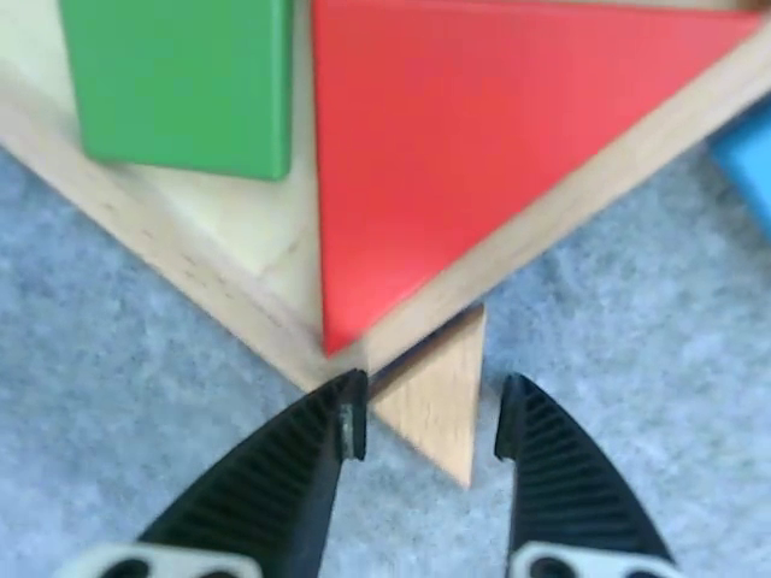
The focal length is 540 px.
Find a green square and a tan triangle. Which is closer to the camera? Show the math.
Green square: at (183, 83), depth: about 8.5 cm
Tan triangle: at (429, 400), depth: about 11.5 cm
Compare the depths: 8.5 < 11.5
Closer to the camera: green square
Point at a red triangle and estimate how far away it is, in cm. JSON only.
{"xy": [459, 107], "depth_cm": 8.5}
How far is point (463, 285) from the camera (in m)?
0.10
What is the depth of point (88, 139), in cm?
9.0
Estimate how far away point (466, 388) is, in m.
0.11
